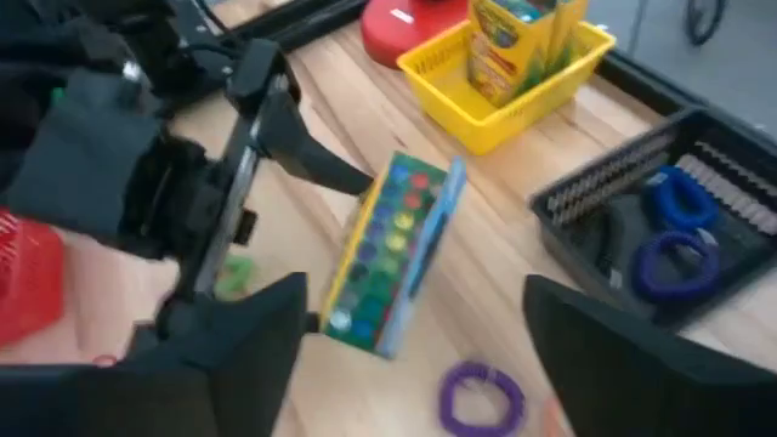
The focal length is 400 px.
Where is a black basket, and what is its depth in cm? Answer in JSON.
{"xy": [708, 143], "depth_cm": 28.6}
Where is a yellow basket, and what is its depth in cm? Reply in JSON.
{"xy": [481, 123], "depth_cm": 29.9}
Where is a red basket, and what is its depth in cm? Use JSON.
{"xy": [30, 243], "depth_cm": 32.0}
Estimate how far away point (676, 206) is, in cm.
28.6
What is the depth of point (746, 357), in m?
0.24
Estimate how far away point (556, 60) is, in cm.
33.2
